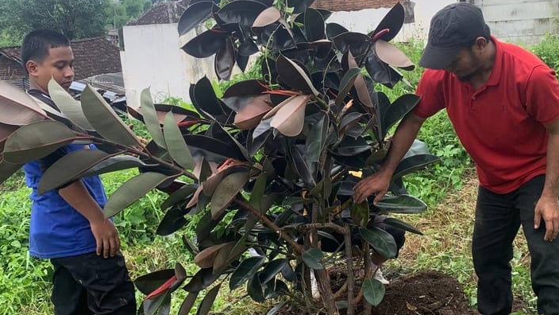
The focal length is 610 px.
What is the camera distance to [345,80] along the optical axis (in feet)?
6.51

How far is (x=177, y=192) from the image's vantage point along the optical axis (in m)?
2.00

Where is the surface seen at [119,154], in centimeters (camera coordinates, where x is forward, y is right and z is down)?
(190, -50, -1)

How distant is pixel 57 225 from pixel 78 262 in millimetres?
170

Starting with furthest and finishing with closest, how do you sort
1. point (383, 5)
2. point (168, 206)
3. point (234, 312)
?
point (383, 5), point (234, 312), point (168, 206)

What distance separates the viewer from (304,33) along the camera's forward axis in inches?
87.8

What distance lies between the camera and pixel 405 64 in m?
2.01

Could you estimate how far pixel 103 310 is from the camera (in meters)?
2.45

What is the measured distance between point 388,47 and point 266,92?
457 mm

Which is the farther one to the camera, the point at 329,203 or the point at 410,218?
the point at 410,218

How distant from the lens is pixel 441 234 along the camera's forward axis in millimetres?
3903

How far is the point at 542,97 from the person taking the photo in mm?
2009

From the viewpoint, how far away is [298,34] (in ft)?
7.46

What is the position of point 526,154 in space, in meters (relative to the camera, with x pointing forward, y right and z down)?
(2.21, 0.91, -0.01)

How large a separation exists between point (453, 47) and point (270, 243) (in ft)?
3.37

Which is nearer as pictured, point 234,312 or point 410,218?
point 234,312

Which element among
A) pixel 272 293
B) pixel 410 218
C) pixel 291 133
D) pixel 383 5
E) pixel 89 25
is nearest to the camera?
pixel 291 133

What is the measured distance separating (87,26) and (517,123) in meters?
34.4

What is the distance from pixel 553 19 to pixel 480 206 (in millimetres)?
7285

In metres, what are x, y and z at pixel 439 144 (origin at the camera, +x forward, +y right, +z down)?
(5.29, 1.41, -0.12)

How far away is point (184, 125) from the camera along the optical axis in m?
2.16

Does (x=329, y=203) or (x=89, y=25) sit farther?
(x=89, y=25)

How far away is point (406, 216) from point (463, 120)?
2.18 m
